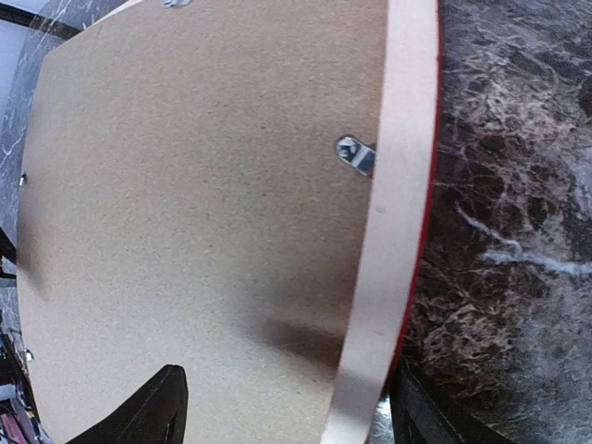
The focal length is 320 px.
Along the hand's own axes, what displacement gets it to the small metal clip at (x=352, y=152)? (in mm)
22 mm right, then 63 mm up, then 45 mm forward
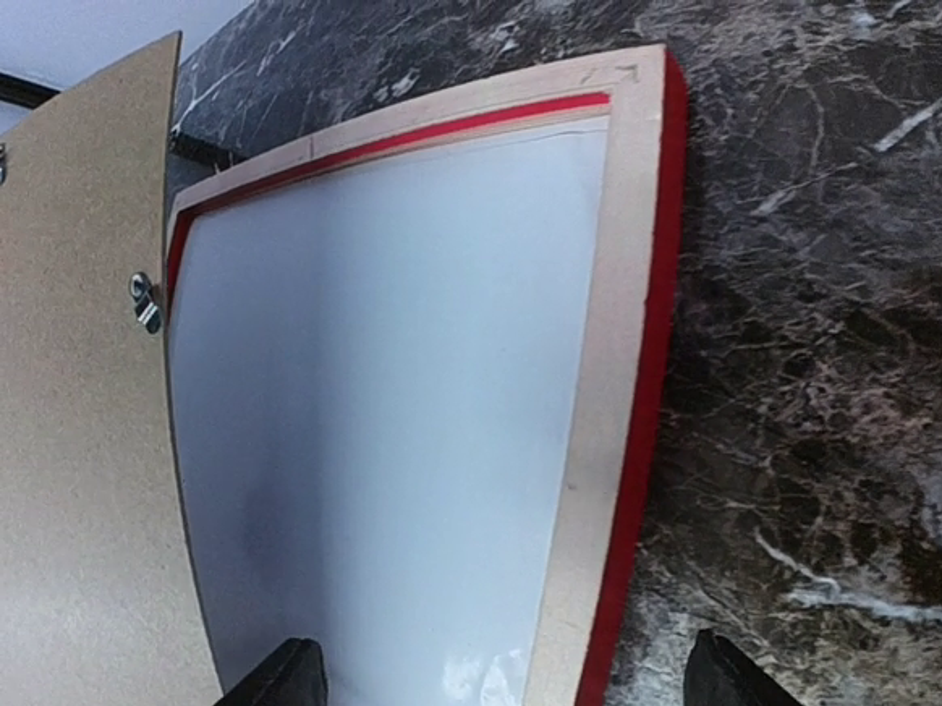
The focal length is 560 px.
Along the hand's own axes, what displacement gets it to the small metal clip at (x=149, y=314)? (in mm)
110 mm left, then 45 mm up, then 80 mm forward
